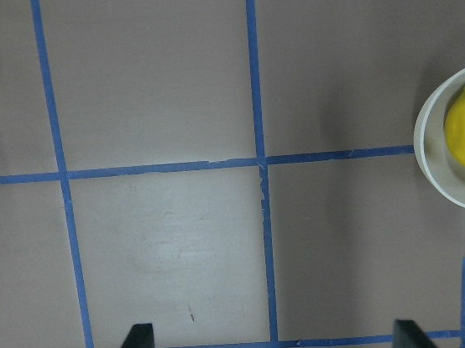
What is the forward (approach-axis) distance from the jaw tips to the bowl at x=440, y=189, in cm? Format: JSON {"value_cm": 23.6}
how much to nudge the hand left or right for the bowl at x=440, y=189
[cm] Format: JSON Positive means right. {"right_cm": 18.6}
